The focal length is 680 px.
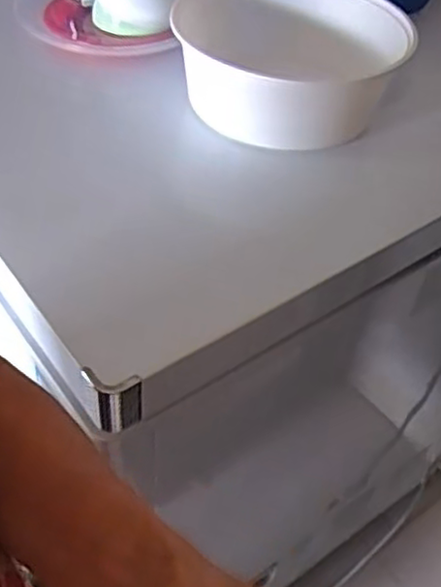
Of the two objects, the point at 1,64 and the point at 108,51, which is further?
the point at 1,64

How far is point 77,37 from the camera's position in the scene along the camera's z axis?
78.5 centimetres

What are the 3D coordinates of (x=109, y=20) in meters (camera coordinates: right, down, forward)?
(-0.127, -0.310, 0.755)

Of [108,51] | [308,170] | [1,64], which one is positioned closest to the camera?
[308,170]

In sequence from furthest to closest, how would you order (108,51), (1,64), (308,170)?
(1,64) > (108,51) > (308,170)

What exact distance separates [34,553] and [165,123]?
0.523 m

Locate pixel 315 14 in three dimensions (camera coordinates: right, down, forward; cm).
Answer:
(10.6, -31.4, 75.6)

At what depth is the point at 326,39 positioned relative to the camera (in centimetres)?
73.4

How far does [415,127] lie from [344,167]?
97mm

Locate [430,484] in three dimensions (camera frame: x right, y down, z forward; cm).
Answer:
(43.8, 39.8, 147.4)

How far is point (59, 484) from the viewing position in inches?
12.34

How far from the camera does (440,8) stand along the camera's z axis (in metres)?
0.932

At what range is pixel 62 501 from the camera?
30.8 cm

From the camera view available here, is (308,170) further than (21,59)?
No

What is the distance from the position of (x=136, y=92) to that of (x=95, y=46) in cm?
7.5

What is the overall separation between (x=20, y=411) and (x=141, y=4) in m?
0.546

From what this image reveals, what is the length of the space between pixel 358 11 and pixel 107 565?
0.649m

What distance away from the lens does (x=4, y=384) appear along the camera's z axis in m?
0.365

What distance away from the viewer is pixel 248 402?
40.15 inches

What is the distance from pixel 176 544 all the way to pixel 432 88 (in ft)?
2.432

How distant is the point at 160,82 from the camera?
2.378ft

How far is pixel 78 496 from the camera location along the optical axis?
305mm
